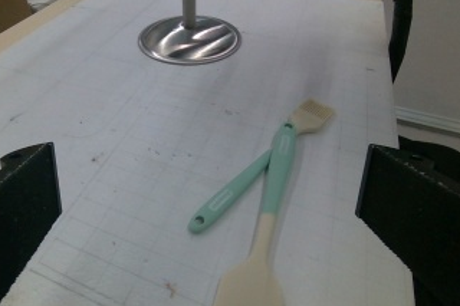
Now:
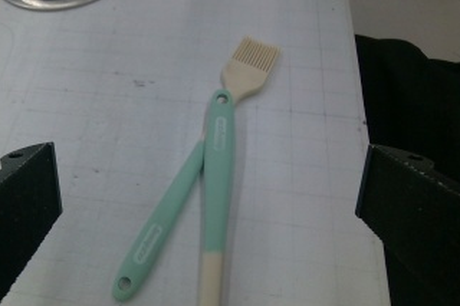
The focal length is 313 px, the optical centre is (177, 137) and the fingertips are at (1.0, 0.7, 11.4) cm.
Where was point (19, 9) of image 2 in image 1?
[153, 59]
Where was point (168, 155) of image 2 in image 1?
[243, 156]
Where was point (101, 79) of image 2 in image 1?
[201, 105]
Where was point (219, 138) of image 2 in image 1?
[283, 147]
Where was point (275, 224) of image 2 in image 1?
[319, 214]
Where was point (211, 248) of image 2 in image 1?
[268, 211]
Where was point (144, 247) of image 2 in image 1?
[217, 201]
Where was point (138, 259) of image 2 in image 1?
[212, 207]
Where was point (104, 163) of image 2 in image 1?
[195, 151]
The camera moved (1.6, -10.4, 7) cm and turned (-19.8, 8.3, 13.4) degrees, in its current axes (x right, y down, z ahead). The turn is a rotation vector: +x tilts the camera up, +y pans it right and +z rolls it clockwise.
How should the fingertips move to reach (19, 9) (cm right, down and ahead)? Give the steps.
Match in image 1: (153, 59)
Lens distortion: small
With the camera's turn undone = (153, 59) rotated by (19.8, -8.3, -13.4) degrees = (63, -60)
Parallax in y = -60 - 9 = -69 px
Pixels from centre = -60 - 137 = -197 px
Depth = (focal length × move down - pixels from centre × move ahead) / parallax = (313 × (-10.4) - (-197) × 7) / (-69) = (-3255.2 - (-1379)) / (-69) = -1876.2 / (-69) = 27.2 cm
Right of the camera = (x - centre x) × depth / focal length = (19 - 177) × 27.2 / 313 = -13.7 cm
Down from the camera = (y - centre y) × depth / focal length = (9 - 137) × 27.2 / 313 = -11.1 cm
Offset = (right, down, depth) - fingertips = (-13.7, -11.1, 27.2) - (1.0, 0.7, 11.4) = (-14.7, -11.8, 15.8) cm
Would the fingertips close on that exact spot? no
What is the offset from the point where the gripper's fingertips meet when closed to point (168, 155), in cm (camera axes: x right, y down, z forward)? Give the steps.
Match in image 1: (243, 156)
Lens distortion: small
With the camera's turn undone = (243, 156) rotated by (19.8, -8.3, -13.4) degrees = (188, 36)
Parallax in y = 36 - 155 = -119 px
Pixels from centre = 36 - 137 = -101 px
Depth = (focal length × move down - pixels from centre × move ahead) / parallax = (313 × (-10.4) - (-101) × 7) / (-119) = (-3255.2 - (-707)) / (-119) = -2548.2 / (-119) = 21.4 cm
Right of the camera = (x - centre x) × depth / focal length = (168 - 177) × 21.4 / 313 = -0.6 cm
Down from the camera = (y - centre y) × depth / focal length = (155 - 137) × 21.4 / 313 = 1.2 cm
Offset = (right, down, depth) - fingertips = (-0.6, 1.2, 21.4) - (1.0, 0.7, 11.4) = (-1.6, 0.5, 10.0) cm
Would the fingertips close on that exact spot? no
